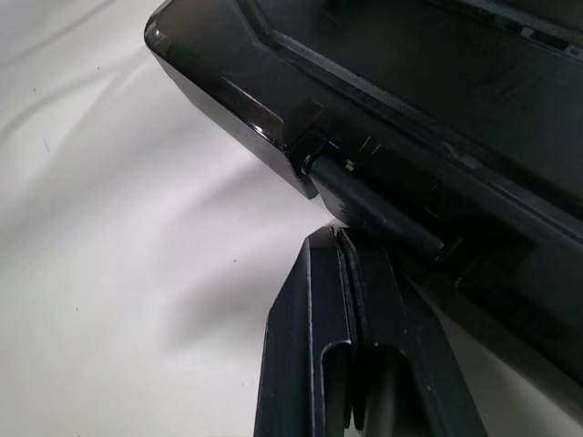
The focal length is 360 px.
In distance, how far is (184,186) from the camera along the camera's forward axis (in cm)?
12.5

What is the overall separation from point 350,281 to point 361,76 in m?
0.044

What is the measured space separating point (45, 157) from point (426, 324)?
0.168 meters

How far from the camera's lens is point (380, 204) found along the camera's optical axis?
7.0 centimetres

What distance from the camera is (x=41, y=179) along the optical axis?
0.496ft

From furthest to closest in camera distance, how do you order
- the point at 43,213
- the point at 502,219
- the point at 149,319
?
the point at 43,213 > the point at 149,319 > the point at 502,219

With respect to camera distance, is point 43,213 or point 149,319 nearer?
point 149,319

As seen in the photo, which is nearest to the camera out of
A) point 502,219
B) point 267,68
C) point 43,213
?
point 502,219

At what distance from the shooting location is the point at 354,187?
73 millimetres

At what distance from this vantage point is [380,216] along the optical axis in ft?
0.230

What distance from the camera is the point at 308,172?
0.079 m

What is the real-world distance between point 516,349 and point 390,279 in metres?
0.027

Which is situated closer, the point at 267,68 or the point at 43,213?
the point at 267,68

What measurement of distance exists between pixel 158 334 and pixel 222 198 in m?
0.046

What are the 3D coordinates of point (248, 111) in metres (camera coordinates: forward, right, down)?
(0.082, -0.009, -0.024)

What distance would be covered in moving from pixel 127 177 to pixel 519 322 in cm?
12.9

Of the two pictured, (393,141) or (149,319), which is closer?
(393,141)

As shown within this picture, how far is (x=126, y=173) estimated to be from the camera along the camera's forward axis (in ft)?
0.450

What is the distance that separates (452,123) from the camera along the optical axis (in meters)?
0.071

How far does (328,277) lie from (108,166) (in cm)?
11.3

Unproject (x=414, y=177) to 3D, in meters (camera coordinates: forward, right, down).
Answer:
(0.068, 0.024, -0.008)

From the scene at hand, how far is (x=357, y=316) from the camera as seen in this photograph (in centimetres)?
6.2

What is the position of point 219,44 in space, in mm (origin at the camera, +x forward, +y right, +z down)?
(89, -17, -43)
